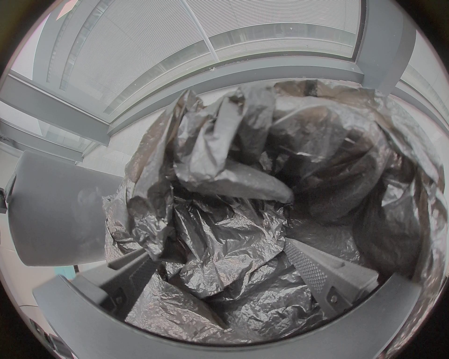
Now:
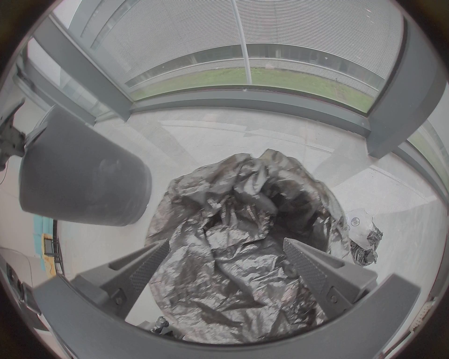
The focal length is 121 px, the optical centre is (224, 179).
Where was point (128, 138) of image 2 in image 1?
[113, 161]
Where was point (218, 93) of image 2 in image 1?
[186, 83]
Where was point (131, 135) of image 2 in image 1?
[115, 157]
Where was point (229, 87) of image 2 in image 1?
[196, 73]
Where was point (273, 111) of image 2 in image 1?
[251, 81]
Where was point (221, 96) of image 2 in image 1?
[189, 85]
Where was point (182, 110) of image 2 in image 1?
[155, 114]
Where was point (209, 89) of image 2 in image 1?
[176, 83]
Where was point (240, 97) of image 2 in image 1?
[209, 78]
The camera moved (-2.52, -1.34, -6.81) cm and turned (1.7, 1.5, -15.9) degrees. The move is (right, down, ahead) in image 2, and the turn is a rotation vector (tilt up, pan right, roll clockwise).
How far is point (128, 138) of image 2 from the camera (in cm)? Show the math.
Match in image 1: (113, 161)
Lens distortion: too large to triangulate
Estimated depth ≈ 64.4 cm
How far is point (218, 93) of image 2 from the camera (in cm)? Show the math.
Match in image 1: (186, 83)
Lens distortion: too large to triangulate
Estimated depth ≈ 44.6 cm
